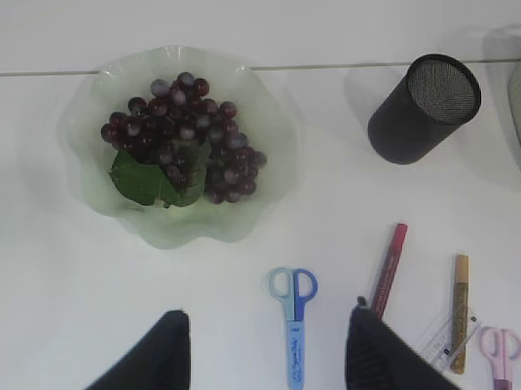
> Is the grape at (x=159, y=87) off the gripper's direction of travel by a distance greater than 2 inches?
yes
> Taking the blue scissors as the fixed target, in which direction, right or left, must the grape travel within the frame?
right
> Down or up in the picture: which way must the grape go to end up at the blue scissors?
down
